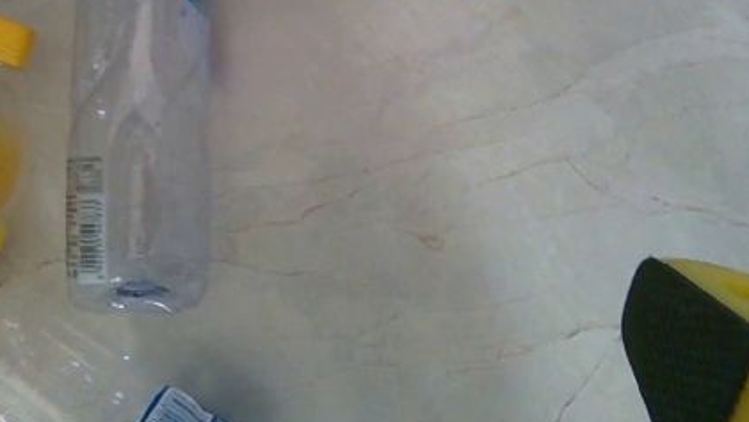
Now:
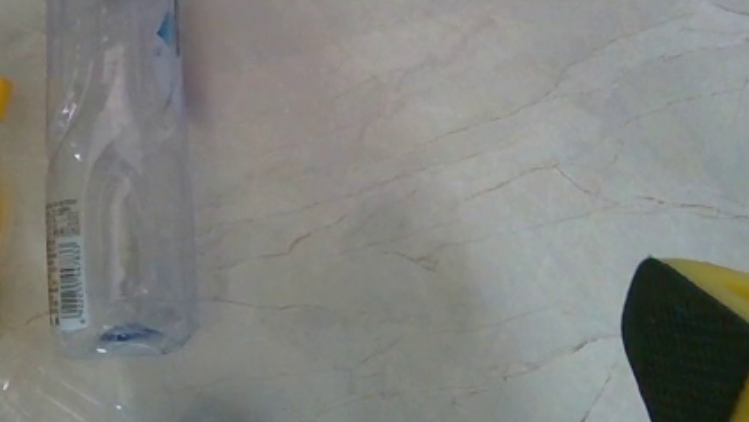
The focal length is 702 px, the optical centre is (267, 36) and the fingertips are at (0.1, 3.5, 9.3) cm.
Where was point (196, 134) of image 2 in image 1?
[216, 98]
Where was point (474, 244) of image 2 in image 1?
[481, 229]
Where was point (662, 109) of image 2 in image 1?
[678, 114]
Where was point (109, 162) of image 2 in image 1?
[134, 123]
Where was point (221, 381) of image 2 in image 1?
[225, 338]
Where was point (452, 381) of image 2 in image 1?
[448, 357]
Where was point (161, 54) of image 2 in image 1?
[187, 16]
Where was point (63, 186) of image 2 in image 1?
[87, 142]
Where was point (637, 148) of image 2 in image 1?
[649, 149]
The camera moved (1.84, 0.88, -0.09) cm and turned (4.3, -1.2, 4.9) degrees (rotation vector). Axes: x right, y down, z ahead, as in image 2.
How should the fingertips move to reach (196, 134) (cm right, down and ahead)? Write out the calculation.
In image 1: (216, 98)
Lens distortion: small
With the camera's turn undone = (216, 98) rotated by (-4.3, 1.2, -4.9) degrees = (238, 155)
Disparity in x = 238 - 196 = 42 px
Pixels from centre = 238 - 267 = -29 px
Depth = (focal length * move right - pixels from centre * move ahead) / disparity = (702 * 1.84 - (-29) * (-0.09)) / 42 = (1291.68 - 2.61) / 42 = 1289.07 / 42 = 30.7 cm
Right of the camera = (x - centre x) * depth / focal length = (196 - 267) * 30.7 / 702 = -3.1 cm
Down from the camera = (y - centre y) * depth / focal length = (134 - 36) * 30.7 / 702 = 4.3 cm
From the fingertips = (right, down, depth) - fingertips = (-3.1, 4.3, 30.7) - (0.1, 3.5, 9.3) = (-3.2, 0.8, 21.4) cm
Would the fingertips close on that exact spot? no
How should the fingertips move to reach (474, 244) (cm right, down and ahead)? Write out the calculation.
In image 1: (481, 229)
Lens distortion: small
With the camera's turn undone = (481, 229) rotated by (-4.3, 1.2, -4.9) degrees = (521, 268)
Disparity in x = 521 - 474 = 47 px
Pixels from centre = 521 - 267 = 254 px
Depth = (focal length * move right - pixels from centre * move ahead) / disparity = (702 * 1.84 - 254 * (-0.09)) / 47 = (1291.68 - (-22.86)) / 47 = 1314.54 / 47 = 28.0 cm
Right of the camera = (x - centre x) * depth / focal length = (474 - 267) * 28.0 / 702 = 8.3 cm
Down from the camera = (y - centre y) * depth / focal length = (244 - 36) * 28.0 / 702 = 8.3 cm
From the fingertips = (right, down, depth) - fingertips = (8.3, 8.3, 28.0) - (0.1, 3.5, 9.3) = (8.2, 4.8, 18.7) cm
Would the fingertips close on that exact spot? no
